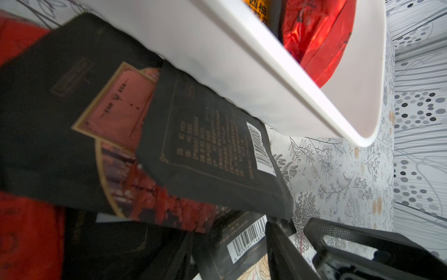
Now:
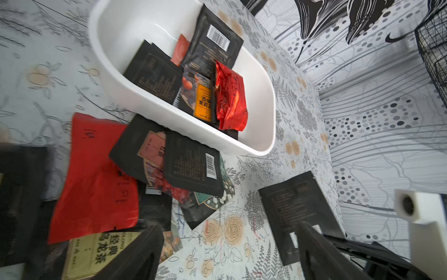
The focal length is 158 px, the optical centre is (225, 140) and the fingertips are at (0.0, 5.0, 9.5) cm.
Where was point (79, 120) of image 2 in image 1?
out of view
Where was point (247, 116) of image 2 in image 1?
[340, 56]
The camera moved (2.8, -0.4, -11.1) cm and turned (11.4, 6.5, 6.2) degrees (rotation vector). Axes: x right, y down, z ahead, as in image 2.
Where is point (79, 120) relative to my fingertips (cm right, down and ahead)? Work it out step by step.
In image 1: out of view, so can't triangulate
Depth by eye ≈ 14.4 cm
Right of the camera = (x - centre x) · depth / focal length = (79 - 225) · 14.4 / 158 = -13.3 cm
Down from the camera = (y - centre y) · depth / focal length = (120 - 140) · 14.4 / 158 = -1.8 cm
Offset = (right, down, depth) - fingertips = (-13.3, -1.8, 14.4) - (0.0, 5.0, 9.5) = (-13.3, -6.8, 4.9) cm
Between the fingers? no
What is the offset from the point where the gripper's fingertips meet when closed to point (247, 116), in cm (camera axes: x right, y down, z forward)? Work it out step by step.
In image 1: (340, 56)
Lens distortion: small
With the camera's turn undone = (340, 56) rotated by (-11.4, -6.5, -6.2) degrees = (300, 88)
Disparity in x = 300 - 247 = 53 px
Pixels from centre = 300 - 225 = 75 px
Depth = (focal length · move right - pixels from centre · move ahead) / disparity = (158 · 2.8 - 75 · (-11.1)) / 53 = (442.4 - (-832.5)) / 53 = 1274.9 / 53 = 24.1 cm
Right of the camera ≈ 3.2 cm
Down from the camera ≈ -3.5 cm
Offset = (right, down, depth) - fingertips = (3.2, -3.5, 24.1) - (0.0, 5.0, 9.5) = (3.2, -8.5, 14.6) cm
Between the fingers? no
